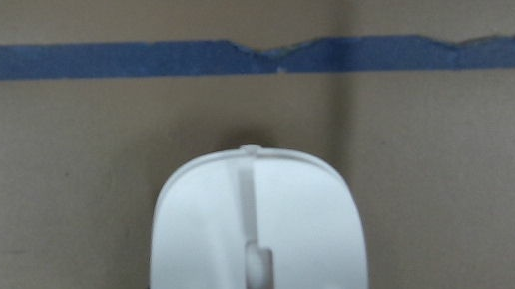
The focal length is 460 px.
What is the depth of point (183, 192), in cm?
12.4
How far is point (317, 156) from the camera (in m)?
0.143
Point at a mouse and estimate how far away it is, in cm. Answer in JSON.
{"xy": [258, 275], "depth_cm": 12.5}
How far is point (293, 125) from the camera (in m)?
0.140
